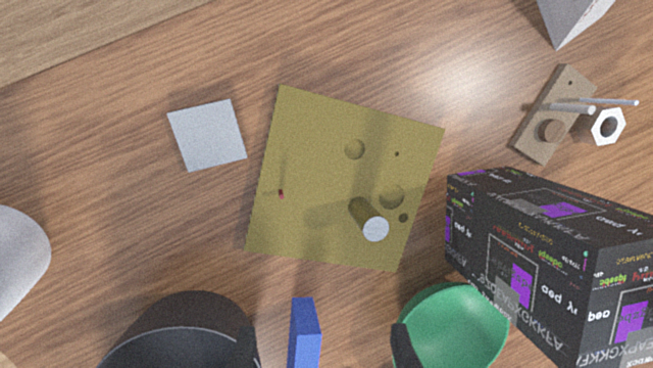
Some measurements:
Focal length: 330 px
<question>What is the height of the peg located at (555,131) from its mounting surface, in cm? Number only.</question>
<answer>1.0</answer>
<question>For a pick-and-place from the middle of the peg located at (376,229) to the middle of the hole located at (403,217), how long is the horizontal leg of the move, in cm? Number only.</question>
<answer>5.3</answer>
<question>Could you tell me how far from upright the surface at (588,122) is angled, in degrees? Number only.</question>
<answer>1</answer>
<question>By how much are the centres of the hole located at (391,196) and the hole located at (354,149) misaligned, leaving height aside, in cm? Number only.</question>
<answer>6.6</answer>
